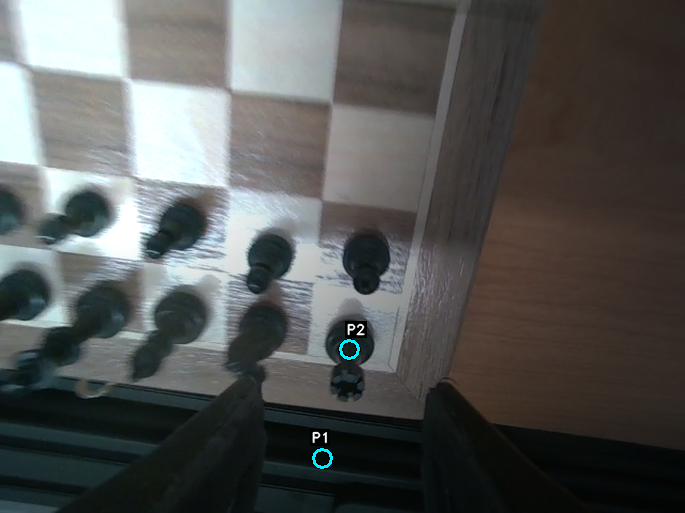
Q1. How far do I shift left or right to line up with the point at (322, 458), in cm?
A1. 1.3 cm to the left

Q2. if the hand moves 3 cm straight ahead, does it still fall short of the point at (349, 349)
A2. yes

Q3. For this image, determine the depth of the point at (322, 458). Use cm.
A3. approx. 21.5 cm

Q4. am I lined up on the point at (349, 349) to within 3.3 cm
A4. yes

